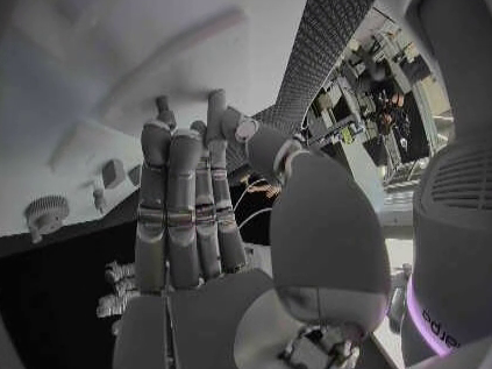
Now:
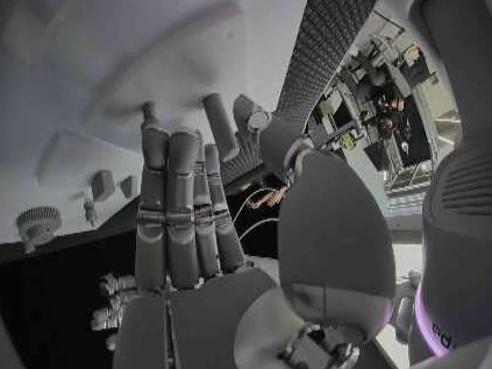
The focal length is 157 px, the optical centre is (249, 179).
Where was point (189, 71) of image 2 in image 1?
[198, 70]
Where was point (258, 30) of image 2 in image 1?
[260, 34]
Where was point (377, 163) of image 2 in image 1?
[375, 158]
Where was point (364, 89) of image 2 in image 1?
[364, 83]
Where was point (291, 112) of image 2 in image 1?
[290, 105]
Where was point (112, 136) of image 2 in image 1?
[124, 128]
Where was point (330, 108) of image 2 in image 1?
[330, 102]
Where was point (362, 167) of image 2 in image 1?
[360, 161]
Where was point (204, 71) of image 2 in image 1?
[211, 70]
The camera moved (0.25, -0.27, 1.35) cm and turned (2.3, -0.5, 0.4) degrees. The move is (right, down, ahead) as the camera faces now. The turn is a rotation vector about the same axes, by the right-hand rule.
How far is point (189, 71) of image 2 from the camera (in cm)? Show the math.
Same point in image 1: (198, 70)
Lens distortion: too large to triangulate
Depth ≈ 8.6 cm
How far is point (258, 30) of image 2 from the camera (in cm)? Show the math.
Same point in image 1: (260, 34)
Lens distortion: too large to triangulate
Depth ≈ 8.7 cm
